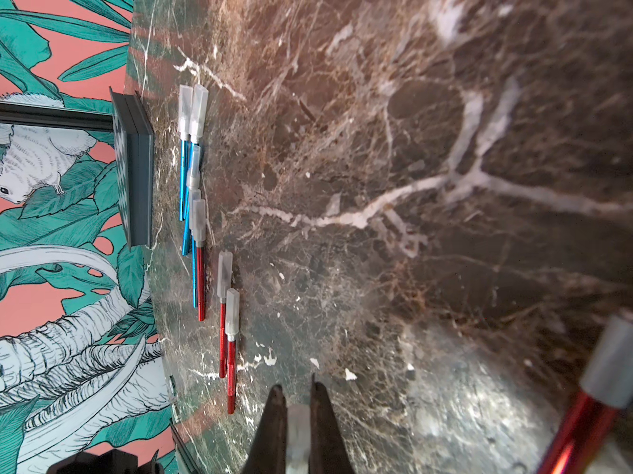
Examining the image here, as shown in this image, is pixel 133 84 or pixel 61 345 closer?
pixel 133 84

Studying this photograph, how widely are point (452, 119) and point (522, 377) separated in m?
0.079

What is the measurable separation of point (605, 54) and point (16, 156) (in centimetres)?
88.0

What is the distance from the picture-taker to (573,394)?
78 mm

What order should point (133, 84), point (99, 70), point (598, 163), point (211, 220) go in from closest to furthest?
point (598, 163) → point (211, 220) → point (133, 84) → point (99, 70)

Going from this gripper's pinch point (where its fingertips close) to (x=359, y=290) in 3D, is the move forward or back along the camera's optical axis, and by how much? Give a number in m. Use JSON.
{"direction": "forward", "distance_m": 0.036}

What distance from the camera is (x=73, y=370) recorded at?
0.542 meters

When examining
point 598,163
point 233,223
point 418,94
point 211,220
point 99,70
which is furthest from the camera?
point 99,70

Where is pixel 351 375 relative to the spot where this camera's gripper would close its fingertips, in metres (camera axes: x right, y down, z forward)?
(0.025, 0.015, 0.047)

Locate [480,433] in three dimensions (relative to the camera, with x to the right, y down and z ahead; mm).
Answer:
(57, 65, 97)

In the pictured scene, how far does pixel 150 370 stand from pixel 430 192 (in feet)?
2.567

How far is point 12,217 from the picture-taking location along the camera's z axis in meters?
0.518

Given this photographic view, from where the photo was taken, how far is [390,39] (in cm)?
10.4

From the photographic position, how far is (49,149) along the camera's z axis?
1.889 ft

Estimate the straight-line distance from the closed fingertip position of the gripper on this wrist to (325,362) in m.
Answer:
0.065

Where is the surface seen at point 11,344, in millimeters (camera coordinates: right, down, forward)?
(-627, 206, 488)

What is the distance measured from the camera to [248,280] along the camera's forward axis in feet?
0.709

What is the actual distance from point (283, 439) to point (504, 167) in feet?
0.309

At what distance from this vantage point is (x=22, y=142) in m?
0.547

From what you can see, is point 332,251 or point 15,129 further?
point 15,129

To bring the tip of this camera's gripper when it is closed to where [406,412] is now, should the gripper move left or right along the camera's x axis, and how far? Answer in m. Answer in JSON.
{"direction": "right", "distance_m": 0.046}

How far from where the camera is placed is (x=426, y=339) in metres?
0.108

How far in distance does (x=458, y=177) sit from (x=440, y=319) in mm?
48

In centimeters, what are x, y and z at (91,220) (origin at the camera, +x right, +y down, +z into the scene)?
(-55.1, -3.8, 60.6)

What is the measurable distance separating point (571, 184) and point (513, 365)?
5.2 cm

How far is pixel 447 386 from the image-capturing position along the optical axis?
104 mm
